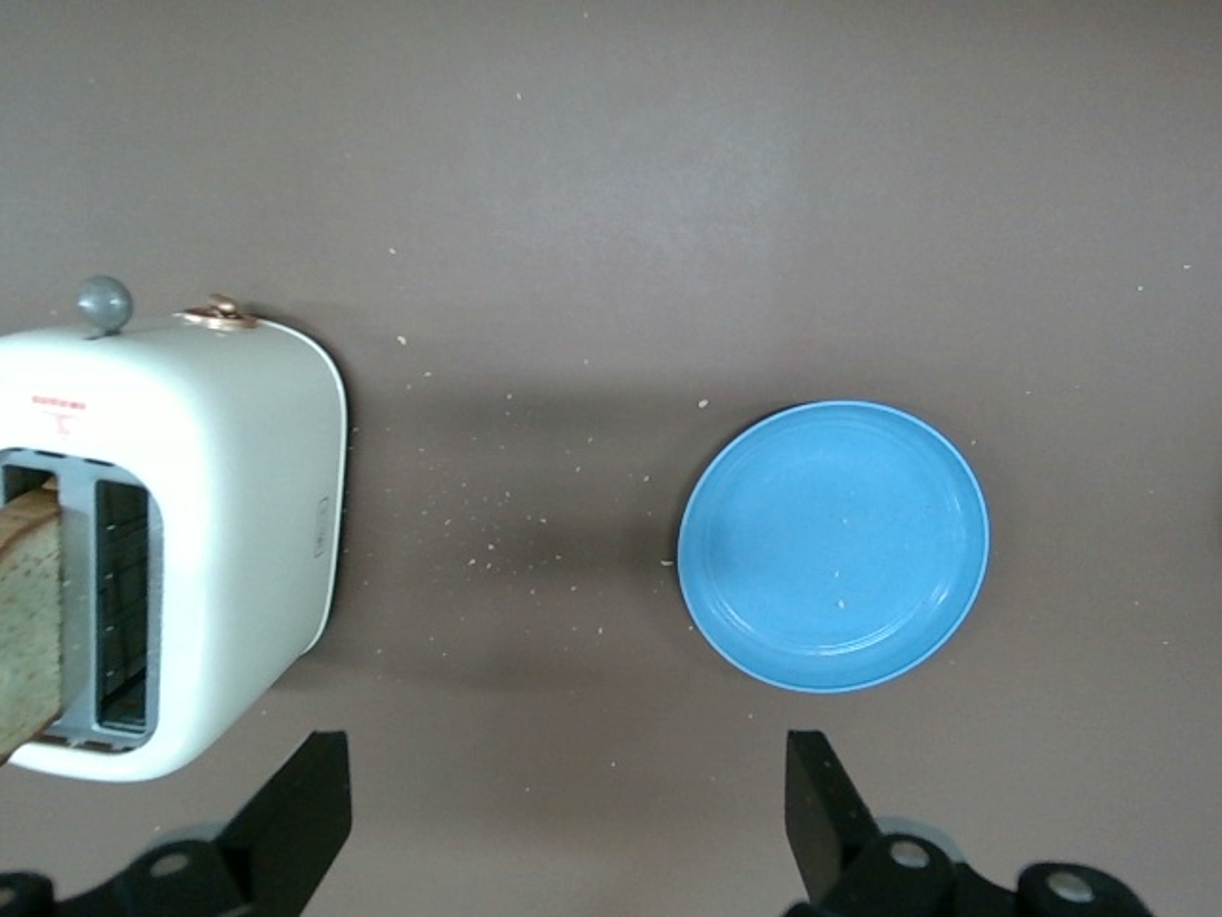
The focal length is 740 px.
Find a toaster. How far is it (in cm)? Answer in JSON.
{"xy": [182, 535], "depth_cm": 33.3}
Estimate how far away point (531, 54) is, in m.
0.429
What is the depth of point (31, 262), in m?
0.464
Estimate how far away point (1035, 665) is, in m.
0.514
